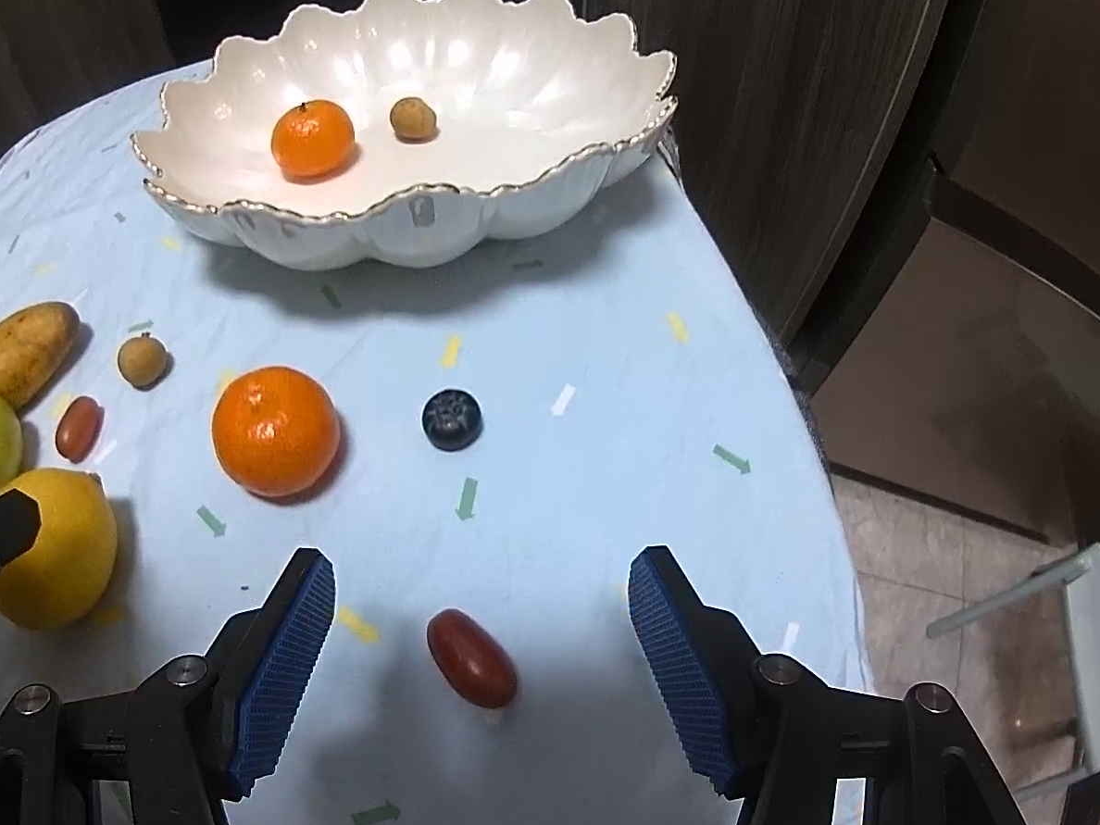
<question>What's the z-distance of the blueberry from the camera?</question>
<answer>~19.8cm.</answer>
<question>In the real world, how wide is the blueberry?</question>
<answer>~2.1cm.</answer>
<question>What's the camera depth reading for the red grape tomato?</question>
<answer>~15.1cm.</answer>
